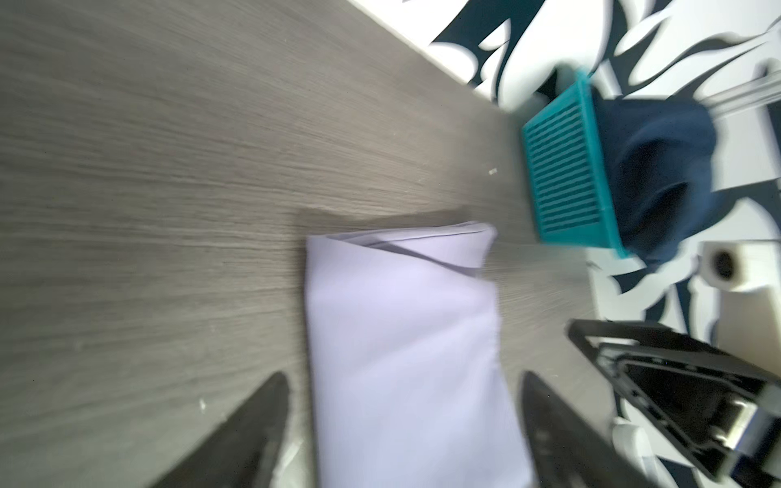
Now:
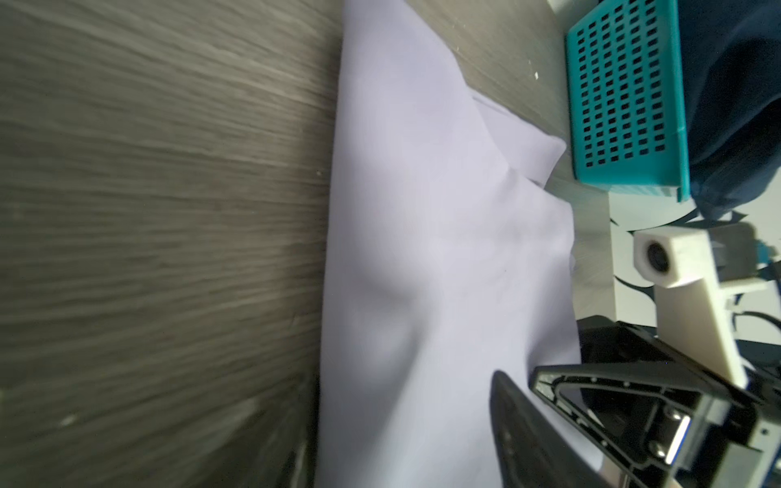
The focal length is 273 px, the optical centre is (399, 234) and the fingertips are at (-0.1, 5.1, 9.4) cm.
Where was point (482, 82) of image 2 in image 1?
[440, 195]
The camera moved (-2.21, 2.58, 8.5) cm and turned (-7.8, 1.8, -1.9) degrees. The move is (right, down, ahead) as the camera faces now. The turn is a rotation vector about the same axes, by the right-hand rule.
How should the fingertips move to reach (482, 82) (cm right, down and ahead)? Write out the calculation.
In image 1: (440, 195)
Lens distortion: small, but non-square pixels can throw off triangulation
Estimated depth ≈ 19.6 cm
Right of the camera ≈ 5.9 cm
Down from the camera ≈ -10.2 cm
Offset = (right, down, depth) - fingertips = (5.9, -10.2, 19.6) - (-0.1, 5.1, 9.4) = (6.0, -15.3, 10.2) cm
Would the fingertips close on that exact spot? no
